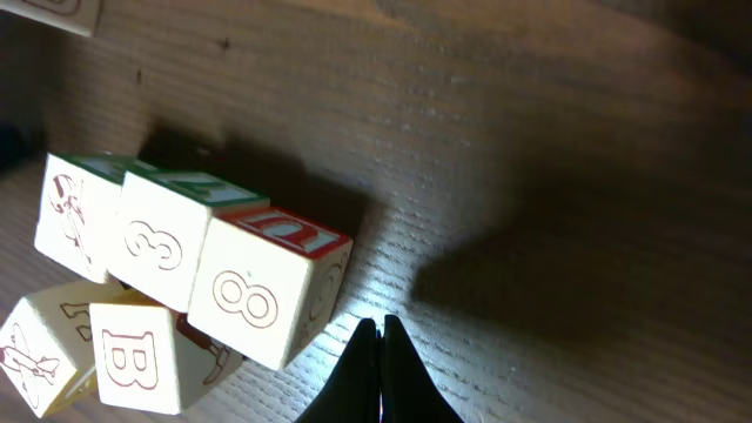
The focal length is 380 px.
sideways alignment to the block @ (275, 256) - Left: 2.3 centimetres
up-down alignment to the block @ (275, 256), tool frame - Up: 2.4 centimetres
